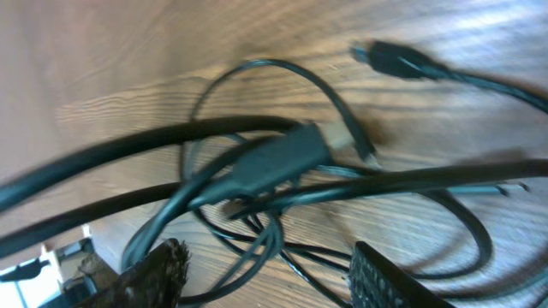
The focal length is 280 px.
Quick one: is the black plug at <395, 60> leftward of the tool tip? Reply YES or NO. NO
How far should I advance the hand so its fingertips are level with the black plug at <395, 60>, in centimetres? Around 8.1 centimetres forward.
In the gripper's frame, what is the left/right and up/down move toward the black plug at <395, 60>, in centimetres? Go 6.4 centimetres right and 5.5 centimetres up.
